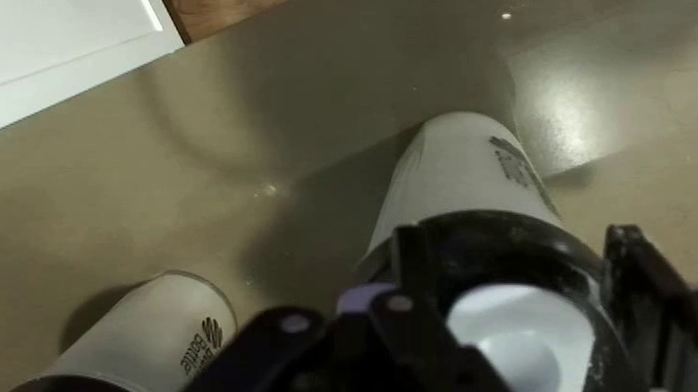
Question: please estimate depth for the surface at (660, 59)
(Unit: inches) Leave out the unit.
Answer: 13.5

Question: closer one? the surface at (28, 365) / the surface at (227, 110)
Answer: surface at (227, 110)

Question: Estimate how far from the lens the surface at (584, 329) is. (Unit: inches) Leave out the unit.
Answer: 6.5

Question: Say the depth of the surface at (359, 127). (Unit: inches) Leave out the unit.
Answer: 14.7

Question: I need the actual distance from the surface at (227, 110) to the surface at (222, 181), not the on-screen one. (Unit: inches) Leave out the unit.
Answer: 1.6

